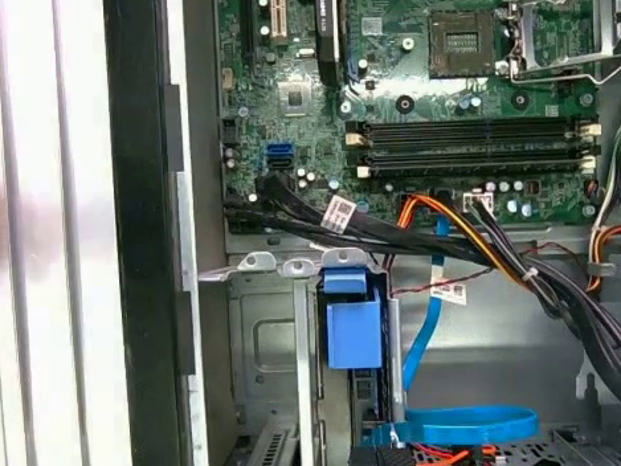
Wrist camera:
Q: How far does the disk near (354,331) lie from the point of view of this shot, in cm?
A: Close to 20.4 cm.
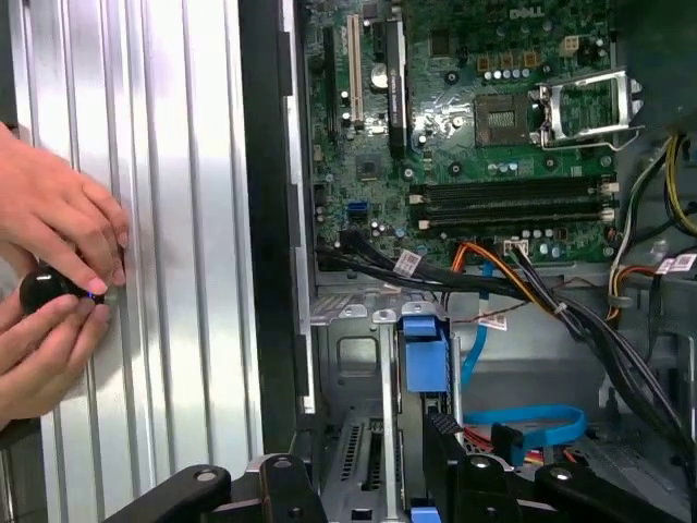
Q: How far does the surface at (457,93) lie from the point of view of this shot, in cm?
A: Close to 35.2 cm.
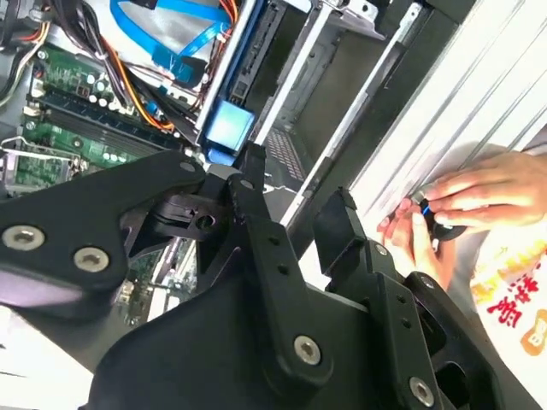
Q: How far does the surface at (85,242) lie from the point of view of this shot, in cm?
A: Close to 6.6 cm.
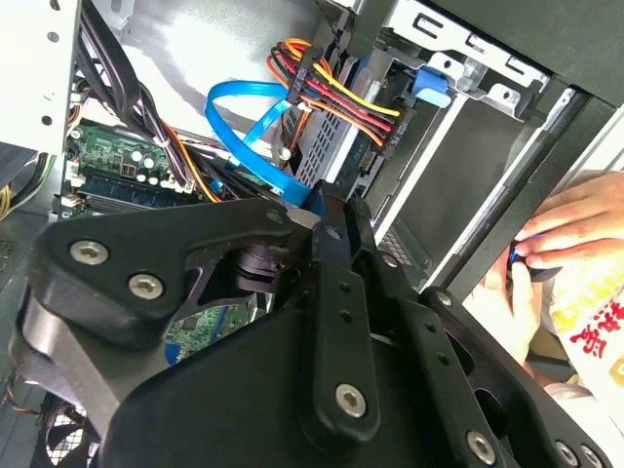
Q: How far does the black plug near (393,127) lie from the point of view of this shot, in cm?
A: Close to 17.1 cm.
